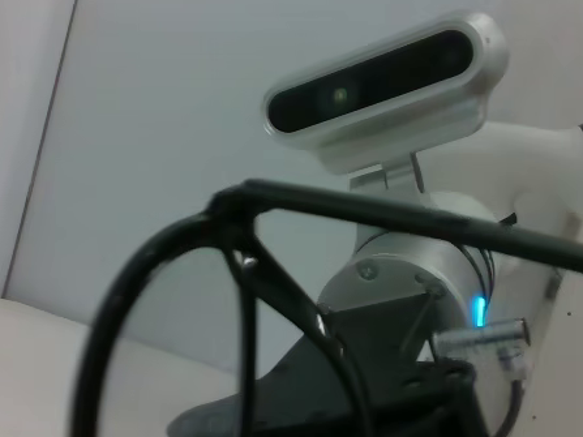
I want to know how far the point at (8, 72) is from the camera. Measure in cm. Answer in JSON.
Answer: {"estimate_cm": 70.6}
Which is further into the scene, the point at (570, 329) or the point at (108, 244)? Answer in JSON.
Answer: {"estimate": "point at (570, 329)"}
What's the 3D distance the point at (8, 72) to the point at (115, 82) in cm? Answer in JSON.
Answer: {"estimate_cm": 11.0}
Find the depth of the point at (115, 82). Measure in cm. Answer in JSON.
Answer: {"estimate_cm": 78.4}
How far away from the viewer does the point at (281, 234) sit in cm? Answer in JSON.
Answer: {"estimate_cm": 76.4}
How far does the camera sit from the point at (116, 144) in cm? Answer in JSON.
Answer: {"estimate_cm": 78.7}
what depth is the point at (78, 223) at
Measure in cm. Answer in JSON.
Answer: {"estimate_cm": 79.8}
